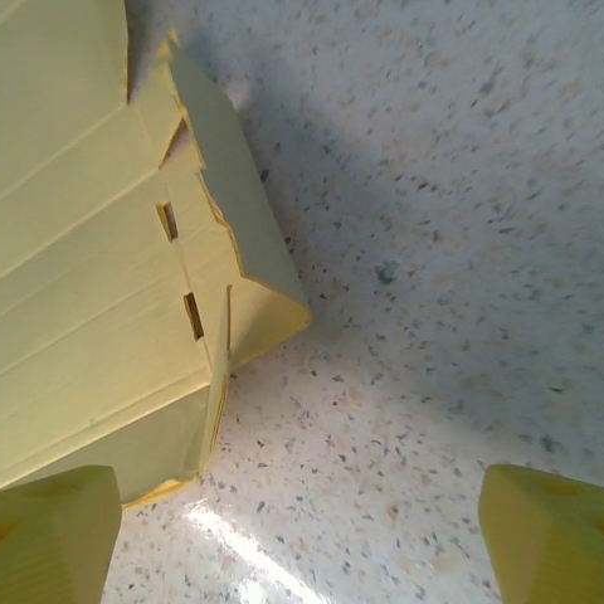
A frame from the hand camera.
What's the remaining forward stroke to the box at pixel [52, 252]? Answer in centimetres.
Approximately 14.9 centimetres.

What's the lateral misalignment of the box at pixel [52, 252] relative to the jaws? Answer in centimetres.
11.4 centimetres left or so.

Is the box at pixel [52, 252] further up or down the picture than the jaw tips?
In the picture, the box at pixel [52, 252] appears further up.

